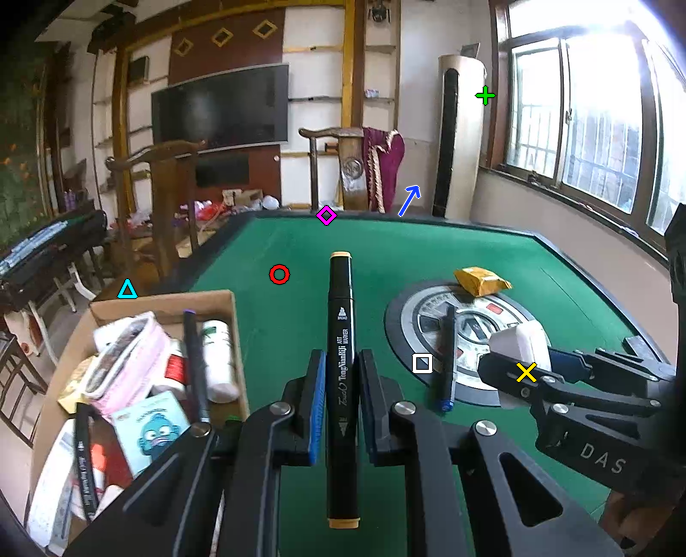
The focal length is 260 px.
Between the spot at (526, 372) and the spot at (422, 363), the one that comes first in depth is the spot at (526, 372).
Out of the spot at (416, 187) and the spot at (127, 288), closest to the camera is the spot at (127, 288).
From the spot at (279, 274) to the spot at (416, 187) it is 81.9 in.
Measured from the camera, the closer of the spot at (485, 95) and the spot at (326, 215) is the spot at (326, 215).
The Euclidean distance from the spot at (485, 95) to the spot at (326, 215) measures 76.4 in.
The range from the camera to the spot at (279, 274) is 15.4 in.
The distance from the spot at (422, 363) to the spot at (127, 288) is 43.2 in.
